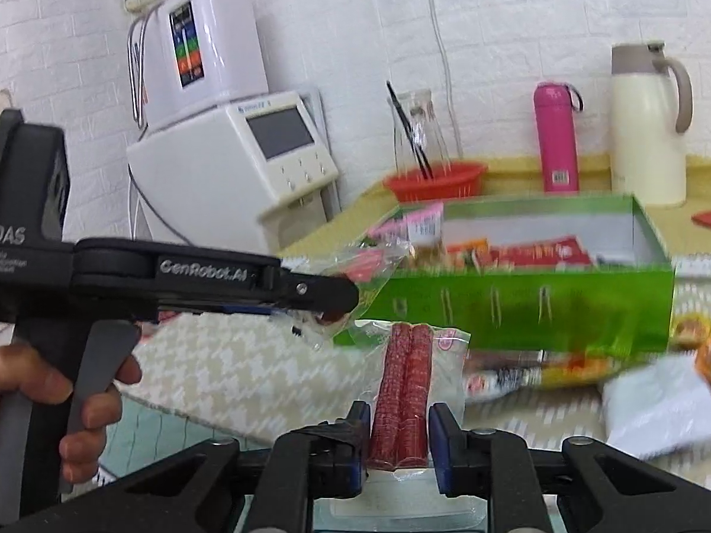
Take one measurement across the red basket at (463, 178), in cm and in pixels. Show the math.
True size ~ 15.5 cm
Edge pixels: (387, 187), (480, 177)
Size in pixels = sqrt((480 - 387)**2 + (187 - 177)**2) = 94 px
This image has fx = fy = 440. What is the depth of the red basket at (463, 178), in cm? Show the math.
Depth = focal length * true size / size in pixels = 440 * 15.5 / 94 = 72.6 cm
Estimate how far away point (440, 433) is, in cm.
10.6
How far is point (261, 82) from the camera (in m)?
0.812
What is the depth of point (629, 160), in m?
0.596
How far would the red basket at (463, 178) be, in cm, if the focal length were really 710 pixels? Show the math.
Depth = focal length * true size / size in pixels = 710 * 15.5 / 94 = 117.1 cm
